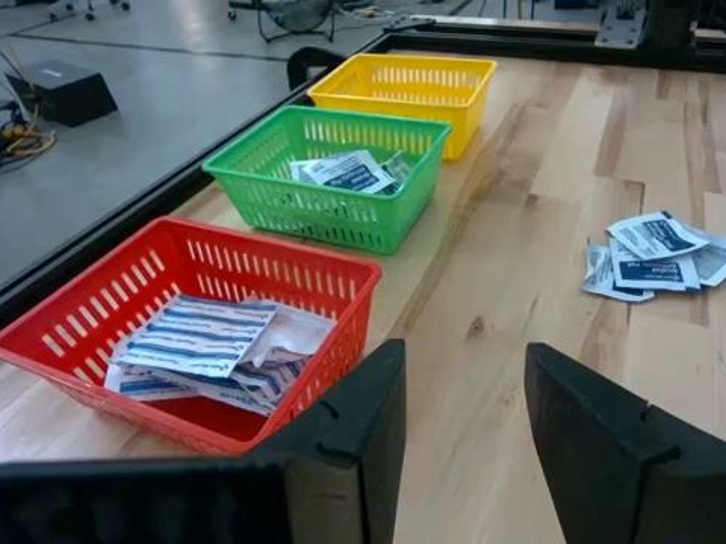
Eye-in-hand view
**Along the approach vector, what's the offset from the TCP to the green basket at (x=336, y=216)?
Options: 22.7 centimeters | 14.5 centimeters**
22.7 centimeters

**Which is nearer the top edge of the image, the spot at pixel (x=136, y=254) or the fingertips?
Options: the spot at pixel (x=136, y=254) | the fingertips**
the spot at pixel (x=136, y=254)

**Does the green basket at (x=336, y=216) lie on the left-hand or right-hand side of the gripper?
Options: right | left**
left

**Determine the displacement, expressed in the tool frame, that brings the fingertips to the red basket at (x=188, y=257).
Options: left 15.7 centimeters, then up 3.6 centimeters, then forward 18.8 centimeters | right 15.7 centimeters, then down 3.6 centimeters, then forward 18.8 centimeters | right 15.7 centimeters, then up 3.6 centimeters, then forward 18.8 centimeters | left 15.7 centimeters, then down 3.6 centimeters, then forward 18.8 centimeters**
left 15.7 centimeters, then down 3.6 centimeters, then forward 18.8 centimeters

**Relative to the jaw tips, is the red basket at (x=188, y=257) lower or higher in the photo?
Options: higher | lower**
higher

